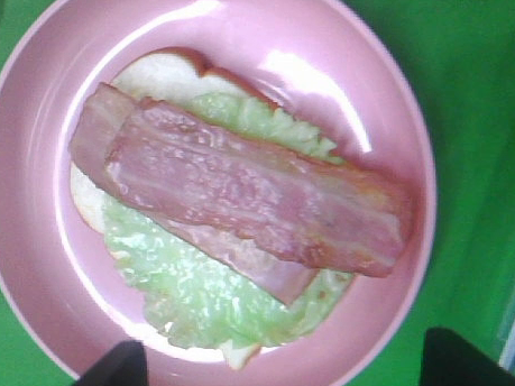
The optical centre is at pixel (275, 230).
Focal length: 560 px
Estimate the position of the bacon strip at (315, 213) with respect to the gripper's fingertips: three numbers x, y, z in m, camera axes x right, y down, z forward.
(0.017, -0.038, 0.117)

